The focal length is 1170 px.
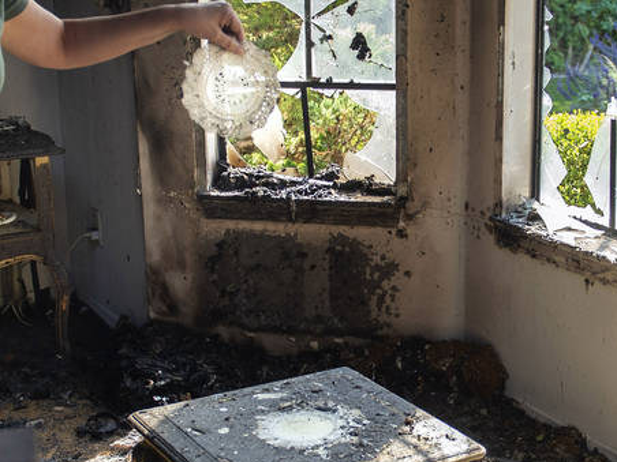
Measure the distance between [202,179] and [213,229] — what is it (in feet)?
0.59

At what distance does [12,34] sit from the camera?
2168 millimetres

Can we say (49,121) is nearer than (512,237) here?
No

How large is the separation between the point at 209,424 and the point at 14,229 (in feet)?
6.12

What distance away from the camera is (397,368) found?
3905 millimetres

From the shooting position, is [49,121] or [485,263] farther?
[49,121]

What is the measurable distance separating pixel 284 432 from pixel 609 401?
1.29 m

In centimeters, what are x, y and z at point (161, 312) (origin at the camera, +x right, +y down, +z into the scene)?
(-53, 30, 419)

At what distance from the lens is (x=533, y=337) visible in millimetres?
3674

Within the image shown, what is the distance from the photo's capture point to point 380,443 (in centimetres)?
247

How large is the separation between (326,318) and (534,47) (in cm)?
112

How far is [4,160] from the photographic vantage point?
409cm

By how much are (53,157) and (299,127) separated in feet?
4.19

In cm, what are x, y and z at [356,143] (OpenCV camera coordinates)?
(16, -29, 393)

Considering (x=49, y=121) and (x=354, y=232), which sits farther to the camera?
(x=49, y=121)

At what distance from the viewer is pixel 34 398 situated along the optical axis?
13.3 feet

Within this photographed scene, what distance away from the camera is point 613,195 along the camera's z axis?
348cm

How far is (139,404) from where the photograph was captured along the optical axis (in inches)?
150

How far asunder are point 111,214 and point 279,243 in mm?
777

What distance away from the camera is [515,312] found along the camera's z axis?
12.2ft

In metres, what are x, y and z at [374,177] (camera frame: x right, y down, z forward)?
(0.22, -0.18, 3.93)
